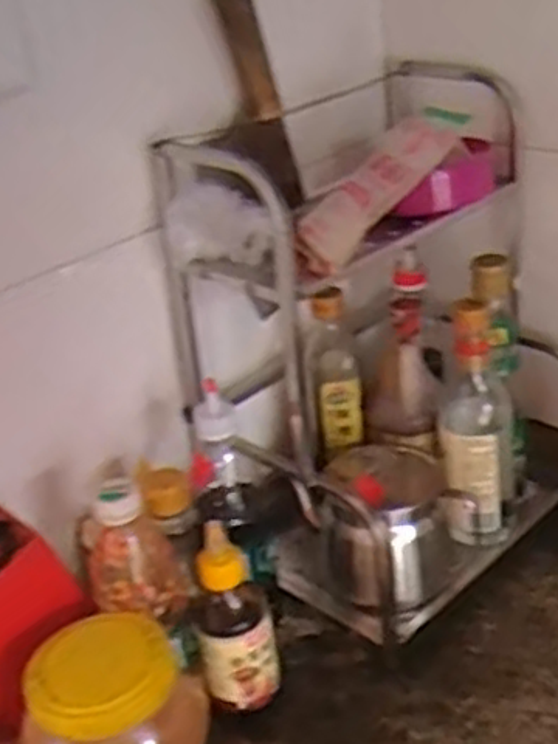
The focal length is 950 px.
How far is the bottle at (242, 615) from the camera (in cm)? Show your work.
Endpoints: (214, 519), (252, 711)
True size ~ 15.0 cm
Apparent size = sqrt((252 - 214)**2 + (711 - 519)**2) = 196 px
Distance = focal length * true size / apparent size = 950 * 15.0 / 196 = 72.7 cm
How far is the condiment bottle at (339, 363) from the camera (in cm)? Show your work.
Endpoints: (323, 289), (347, 448)
True size ~ 15.0 cm
Apparent size = sqrt((347 - 323)**2 + (448 - 289)**2) = 161 px
Distance = focal length * true size / apparent size = 950 * 15.0 / 161 = 88.5 cm
